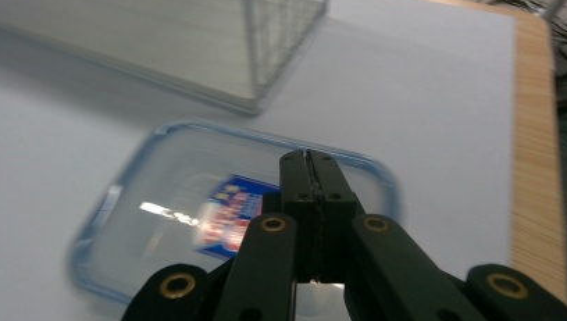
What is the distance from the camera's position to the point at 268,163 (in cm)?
20.5

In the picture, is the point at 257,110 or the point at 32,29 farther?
the point at 32,29

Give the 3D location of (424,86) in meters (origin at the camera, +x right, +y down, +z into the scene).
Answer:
(0.115, -0.060, 0.247)

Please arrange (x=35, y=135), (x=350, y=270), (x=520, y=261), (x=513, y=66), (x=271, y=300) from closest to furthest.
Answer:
1. (x=271, y=300)
2. (x=350, y=270)
3. (x=520, y=261)
4. (x=35, y=135)
5. (x=513, y=66)

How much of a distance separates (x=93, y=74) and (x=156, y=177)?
132mm

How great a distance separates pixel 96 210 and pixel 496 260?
0.774 ft

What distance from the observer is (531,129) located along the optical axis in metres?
0.232

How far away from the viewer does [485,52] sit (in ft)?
0.903

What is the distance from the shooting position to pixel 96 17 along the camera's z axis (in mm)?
285

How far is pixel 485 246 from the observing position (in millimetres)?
172

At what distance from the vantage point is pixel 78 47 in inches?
10.15

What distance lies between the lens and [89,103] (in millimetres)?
238

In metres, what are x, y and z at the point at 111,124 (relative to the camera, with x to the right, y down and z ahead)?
(-0.130, -0.027, 0.226)

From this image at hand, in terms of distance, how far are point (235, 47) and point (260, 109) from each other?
66 millimetres

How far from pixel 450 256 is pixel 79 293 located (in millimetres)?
202

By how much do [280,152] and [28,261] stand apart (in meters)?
0.160

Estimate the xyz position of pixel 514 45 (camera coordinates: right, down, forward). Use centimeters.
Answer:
(22.3, -11.1, 29.2)

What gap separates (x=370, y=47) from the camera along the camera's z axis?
27.6cm

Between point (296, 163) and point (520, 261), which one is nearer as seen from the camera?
point (296, 163)

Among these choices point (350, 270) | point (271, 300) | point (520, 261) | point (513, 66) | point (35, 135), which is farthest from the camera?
point (513, 66)

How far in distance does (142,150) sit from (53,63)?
14.7cm

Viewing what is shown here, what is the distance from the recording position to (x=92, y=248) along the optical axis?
17.2 centimetres

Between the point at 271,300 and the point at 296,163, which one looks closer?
the point at 271,300
